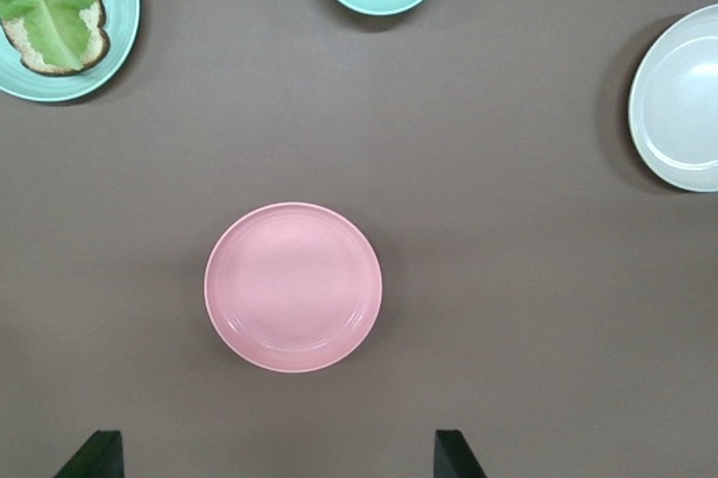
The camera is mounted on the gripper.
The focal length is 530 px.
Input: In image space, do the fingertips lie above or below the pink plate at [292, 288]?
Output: Below
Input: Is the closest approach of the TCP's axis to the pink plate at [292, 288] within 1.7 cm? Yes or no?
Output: No
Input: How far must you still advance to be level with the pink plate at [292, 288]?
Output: Approximately 44.3 cm
